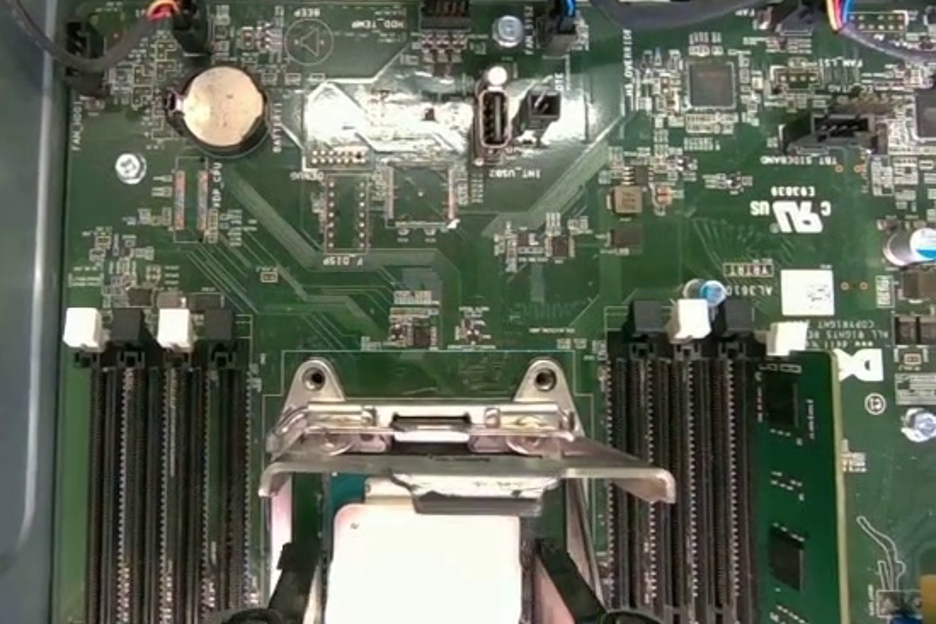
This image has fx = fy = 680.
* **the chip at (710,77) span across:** 12mm
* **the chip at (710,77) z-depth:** 169mm
